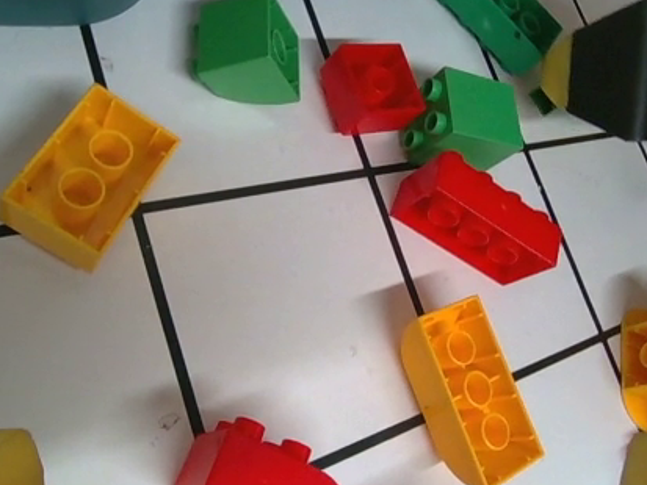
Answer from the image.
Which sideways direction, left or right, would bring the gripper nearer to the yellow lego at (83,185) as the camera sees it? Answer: left
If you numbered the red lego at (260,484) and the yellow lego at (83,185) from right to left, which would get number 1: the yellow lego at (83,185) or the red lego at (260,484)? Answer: the red lego
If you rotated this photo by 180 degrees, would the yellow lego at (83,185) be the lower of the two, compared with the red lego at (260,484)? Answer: yes
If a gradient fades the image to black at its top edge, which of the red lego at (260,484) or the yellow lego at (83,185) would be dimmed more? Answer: the yellow lego
